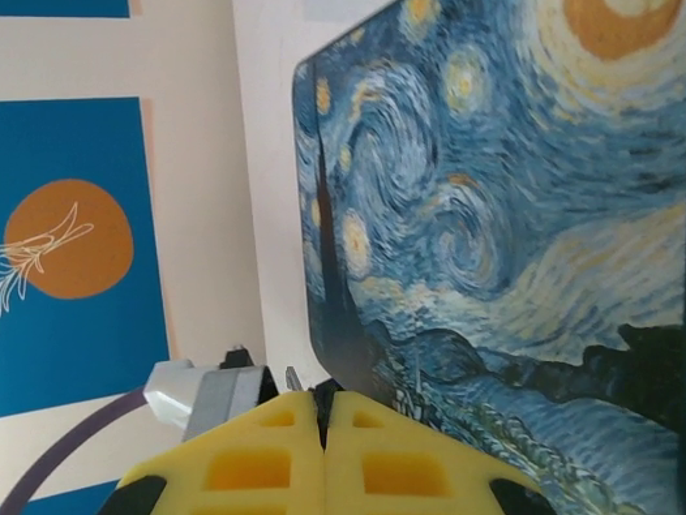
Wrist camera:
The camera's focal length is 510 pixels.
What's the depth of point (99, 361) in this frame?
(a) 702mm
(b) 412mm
(a) 702mm
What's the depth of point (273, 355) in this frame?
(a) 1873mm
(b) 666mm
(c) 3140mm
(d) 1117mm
(b) 666mm
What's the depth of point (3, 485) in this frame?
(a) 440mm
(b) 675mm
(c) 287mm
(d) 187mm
(b) 675mm
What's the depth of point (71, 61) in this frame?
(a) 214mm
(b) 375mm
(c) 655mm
(c) 655mm
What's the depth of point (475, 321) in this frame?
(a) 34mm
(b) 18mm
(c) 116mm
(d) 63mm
(c) 116mm
